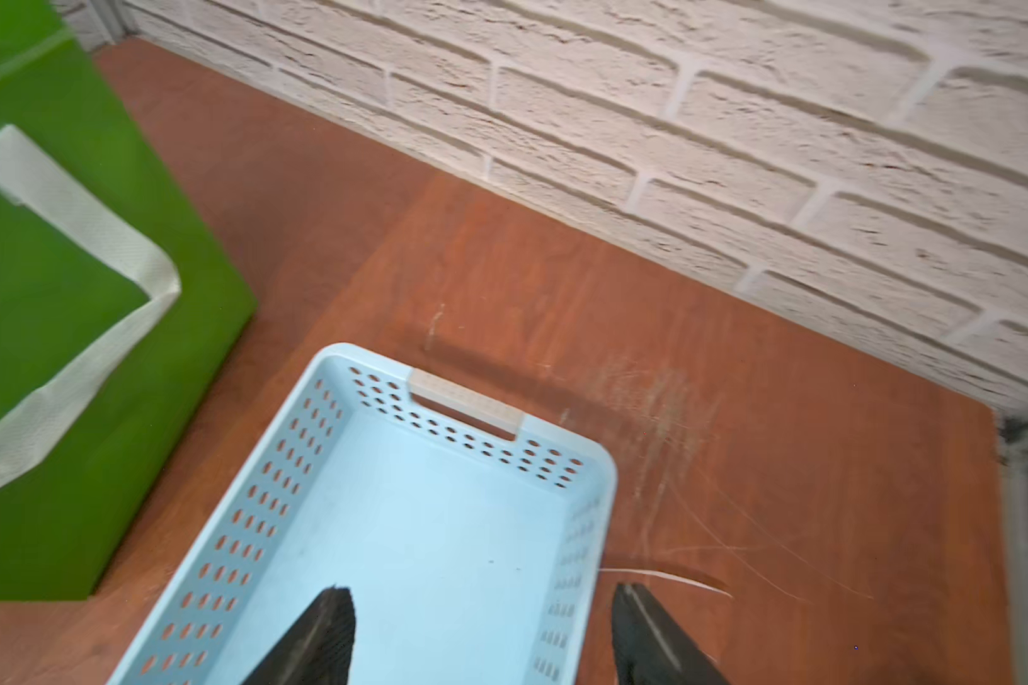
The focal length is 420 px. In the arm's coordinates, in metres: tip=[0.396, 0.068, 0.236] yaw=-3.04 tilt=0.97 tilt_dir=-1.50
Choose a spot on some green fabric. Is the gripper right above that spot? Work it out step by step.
Green fabric: pixel (7, 300)
Going straight down, the gripper lands at: (468, 620)
Error right in the image ~ -0.220 m
Error up in the image ~ 0.117 m
Image right, in the arm's axes = (cos(yaw), sin(yaw)) = (cos(-3.04), sin(-3.04)) = (-0.995, -0.101)
Image up, in the arm's axes = (-sin(yaw), cos(yaw)) = (0.101, -0.995)
Move = error right * image right + error up * image up = -0.220 * (-0.995, -0.101) + 0.117 * (0.101, -0.995) = (0.231, -0.094) m
Goal = tip + move = (0.396, 0.068) + (0.231, -0.094) = (0.627, -0.026) m
Length of the move = sqrt(0.231**2 + (-0.094)**2) = 0.249 m
Lined up (within 0.02 m)? 0.249 >= 0.02, so no
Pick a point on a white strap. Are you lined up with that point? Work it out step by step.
White strap: pixel (7, 158)
Going straight down, the gripper lands at: (468, 620)
Error right in the image ~ -0.216 m
Error up in the image ~ 0.165 m
Image right, in the arm's axes = (cos(yaw), sin(yaw)) = (cos(-3.04), sin(-3.04)) = (-0.995, -0.101)
Image up, in the arm's axes = (-sin(yaw), cos(yaw)) = (0.101, -0.995)
Move = error right * image right + error up * image up = -0.216 * (-0.995, -0.101) + 0.165 * (0.101, -0.995) = (0.232, -0.142) m
Goal = tip + move = (0.396, 0.068) + (0.232, -0.142) = (0.628, -0.074) m
Length of the move = sqrt(0.232**2 + (-0.142)**2) = 0.272 m
Lined up (within 0.02 m)? 0.272 >= 0.02, so no
